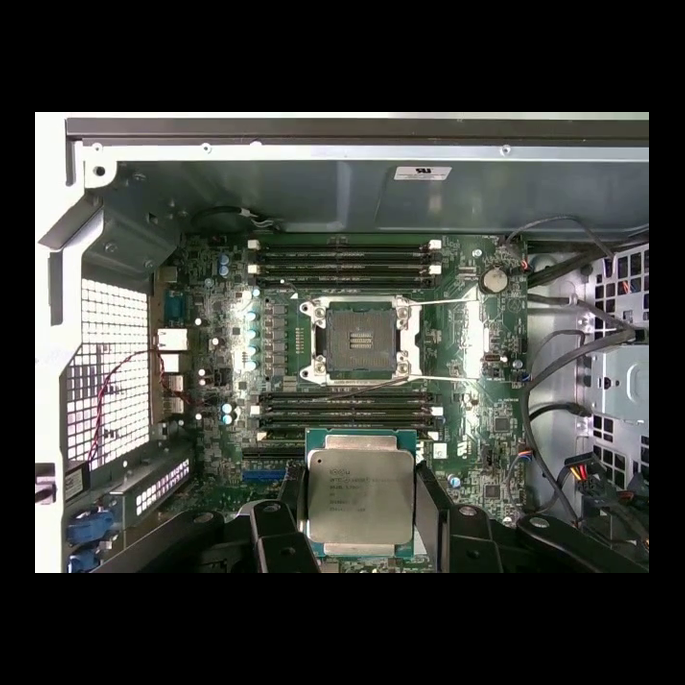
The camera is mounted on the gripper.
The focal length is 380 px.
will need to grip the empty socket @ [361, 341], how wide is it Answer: 58 millimeters
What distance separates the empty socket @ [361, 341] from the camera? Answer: 323 millimeters
